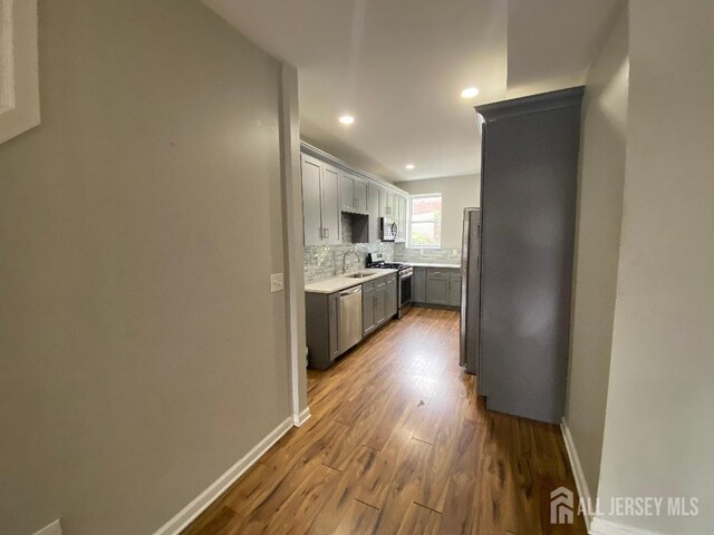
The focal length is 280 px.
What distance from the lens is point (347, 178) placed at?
3.91 metres

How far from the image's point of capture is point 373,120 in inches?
117

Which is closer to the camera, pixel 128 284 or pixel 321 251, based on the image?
pixel 128 284

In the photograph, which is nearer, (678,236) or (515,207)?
(678,236)

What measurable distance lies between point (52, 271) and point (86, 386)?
450mm

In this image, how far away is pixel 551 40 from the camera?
1603 millimetres

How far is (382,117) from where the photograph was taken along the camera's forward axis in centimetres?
288

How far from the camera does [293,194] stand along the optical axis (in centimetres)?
201

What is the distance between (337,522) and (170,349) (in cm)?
120

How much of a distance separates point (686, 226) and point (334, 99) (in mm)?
2432

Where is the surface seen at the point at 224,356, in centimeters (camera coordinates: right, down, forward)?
(-76, 51, 162)

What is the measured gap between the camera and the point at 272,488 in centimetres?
163

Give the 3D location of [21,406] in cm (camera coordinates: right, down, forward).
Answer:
(-110, 46, 93)

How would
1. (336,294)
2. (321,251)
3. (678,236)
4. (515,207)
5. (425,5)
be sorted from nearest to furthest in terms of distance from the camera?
(678,236) < (425,5) < (515,207) < (336,294) < (321,251)

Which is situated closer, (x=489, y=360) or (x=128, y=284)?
(x=128, y=284)

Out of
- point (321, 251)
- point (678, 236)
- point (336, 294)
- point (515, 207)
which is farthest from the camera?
point (321, 251)

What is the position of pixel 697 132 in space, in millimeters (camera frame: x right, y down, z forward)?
(1323, -526, 1097)

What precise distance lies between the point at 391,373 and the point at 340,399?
69cm

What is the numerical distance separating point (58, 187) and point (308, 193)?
7.38 ft

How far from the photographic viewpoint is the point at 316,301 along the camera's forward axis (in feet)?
10.0

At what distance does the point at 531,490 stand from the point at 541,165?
206 cm

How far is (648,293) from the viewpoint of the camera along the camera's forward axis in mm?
1188

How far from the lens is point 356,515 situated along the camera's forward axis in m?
1.46
